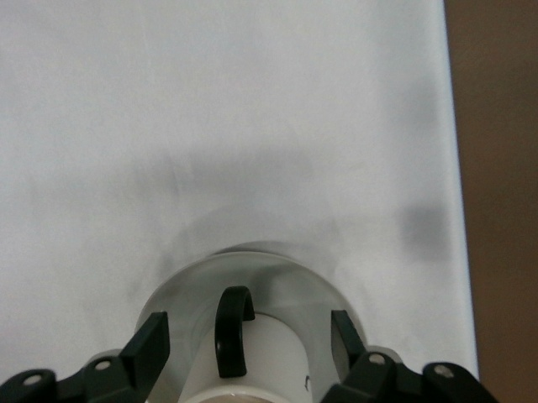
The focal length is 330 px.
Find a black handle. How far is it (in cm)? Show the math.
Position in the image: (233, 329)
Edge pixels: (226, 377), (240, 285)
Size in the image = sqrt((240 - 226)^2 + (377 - 285)^2) = 93 px
Actual size ≈ 5.6 cm
Distance = focal length * actual size / size in the image = 330 * 5.6 / 93 = 19.9 cm
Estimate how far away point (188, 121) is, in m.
0.229
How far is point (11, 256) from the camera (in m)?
0.256
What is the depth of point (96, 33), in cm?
22.1
